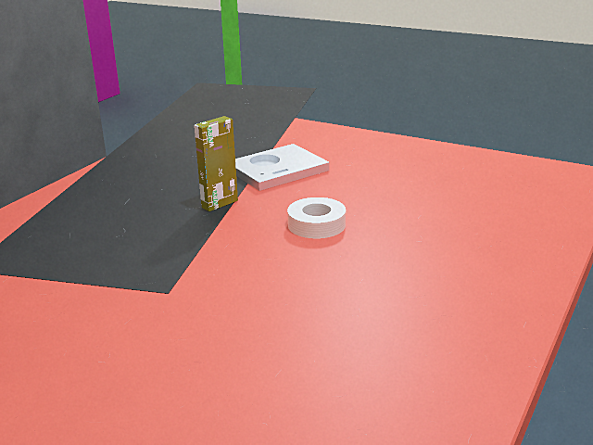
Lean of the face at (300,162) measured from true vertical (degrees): 90
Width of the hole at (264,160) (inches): 1.6
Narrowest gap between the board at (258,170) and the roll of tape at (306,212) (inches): 3.3
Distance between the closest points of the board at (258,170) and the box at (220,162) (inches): 1.4
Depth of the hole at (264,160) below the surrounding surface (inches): 0.3
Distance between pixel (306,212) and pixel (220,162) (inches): 4.5
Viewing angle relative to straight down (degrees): 63
